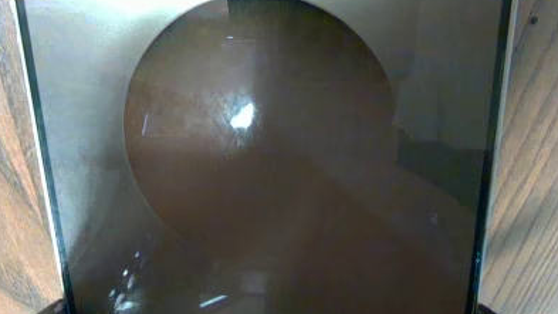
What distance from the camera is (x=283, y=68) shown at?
3.01 inches

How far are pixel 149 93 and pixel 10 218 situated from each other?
0.13 meters

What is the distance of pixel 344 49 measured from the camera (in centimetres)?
7.5

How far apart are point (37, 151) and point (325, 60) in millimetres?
125

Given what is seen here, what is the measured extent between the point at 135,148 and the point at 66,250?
25 millimetres

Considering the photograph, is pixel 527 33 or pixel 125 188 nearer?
pixel 125 188

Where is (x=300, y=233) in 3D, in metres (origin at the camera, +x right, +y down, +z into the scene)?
(0.004, 0.014, 0.084)

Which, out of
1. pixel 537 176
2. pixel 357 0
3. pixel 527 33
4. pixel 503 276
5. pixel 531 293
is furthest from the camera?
pixel 531 293

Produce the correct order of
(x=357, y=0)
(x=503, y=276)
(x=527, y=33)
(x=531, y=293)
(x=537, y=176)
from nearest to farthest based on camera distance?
(x=357, y=0)
(x=527, y=33)
(x=537, y=176)
(x=503, y=276)
(x=531, y=293)

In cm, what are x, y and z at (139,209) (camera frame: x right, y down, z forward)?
(-2.5, 1.0, 8.4)

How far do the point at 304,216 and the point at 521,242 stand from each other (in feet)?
0.78

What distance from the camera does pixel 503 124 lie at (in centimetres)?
20.8

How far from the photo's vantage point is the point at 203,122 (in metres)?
0.08

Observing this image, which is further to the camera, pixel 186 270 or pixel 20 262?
pixel 20 262

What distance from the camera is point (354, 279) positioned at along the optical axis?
0.09 metres

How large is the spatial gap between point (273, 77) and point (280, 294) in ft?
0.13

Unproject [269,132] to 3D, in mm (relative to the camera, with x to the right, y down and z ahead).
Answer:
(-2, -4, 80)

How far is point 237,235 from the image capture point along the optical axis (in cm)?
8.4

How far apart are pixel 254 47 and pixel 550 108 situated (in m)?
0.18

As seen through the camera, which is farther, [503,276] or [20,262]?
[503,276]

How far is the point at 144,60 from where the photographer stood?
0.08m

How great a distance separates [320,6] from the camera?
0.241 ft

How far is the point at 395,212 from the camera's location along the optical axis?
84 mm
